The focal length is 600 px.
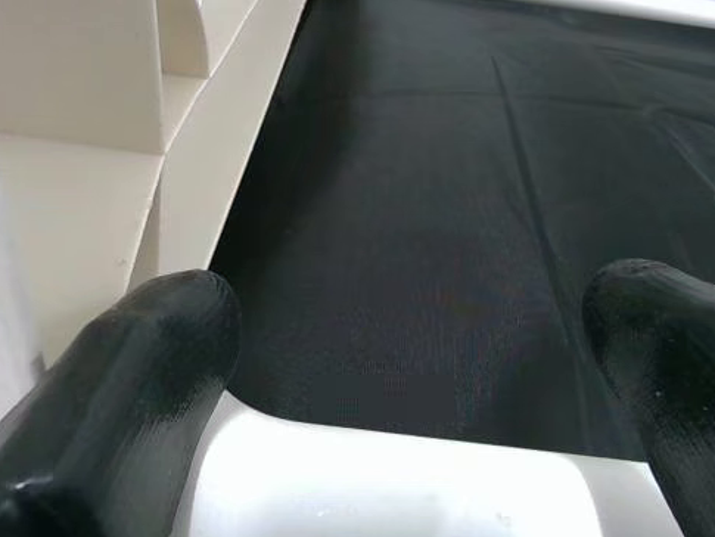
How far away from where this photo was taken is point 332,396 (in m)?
0.165

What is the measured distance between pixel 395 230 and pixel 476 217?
0.116 ft

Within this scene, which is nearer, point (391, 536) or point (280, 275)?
point (391, 536)

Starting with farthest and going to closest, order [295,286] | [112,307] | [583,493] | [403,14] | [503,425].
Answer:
[403,14], [295,286], [503,425], [583,493], [112,307]

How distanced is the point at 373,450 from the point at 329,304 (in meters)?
0.096

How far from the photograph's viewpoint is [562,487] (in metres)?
0.096

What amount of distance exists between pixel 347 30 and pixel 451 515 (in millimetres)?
358

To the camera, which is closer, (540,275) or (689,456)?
(689,456)

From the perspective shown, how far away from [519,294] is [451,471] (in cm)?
11.8

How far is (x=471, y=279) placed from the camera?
20.7 cm

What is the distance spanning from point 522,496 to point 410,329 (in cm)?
9.4

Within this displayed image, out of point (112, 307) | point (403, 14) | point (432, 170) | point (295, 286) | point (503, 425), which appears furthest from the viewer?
point (403, 14)

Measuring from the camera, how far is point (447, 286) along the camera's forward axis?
20.3 cm

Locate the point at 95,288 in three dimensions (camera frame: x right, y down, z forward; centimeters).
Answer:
(-3.9, 0.3, 9.0)

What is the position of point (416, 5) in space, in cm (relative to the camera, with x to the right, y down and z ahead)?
(4.5, -20.1, 45.1)

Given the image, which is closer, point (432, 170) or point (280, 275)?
point (280, 275)

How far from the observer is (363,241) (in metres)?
0.216

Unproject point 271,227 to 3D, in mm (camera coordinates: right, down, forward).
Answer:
(-31, -15, 216)

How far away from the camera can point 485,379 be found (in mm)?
174

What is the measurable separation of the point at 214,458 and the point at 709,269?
20.4 cm

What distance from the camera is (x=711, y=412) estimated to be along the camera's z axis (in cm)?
6.9

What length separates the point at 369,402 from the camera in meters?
0.164

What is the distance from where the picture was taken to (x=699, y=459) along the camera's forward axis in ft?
0.233
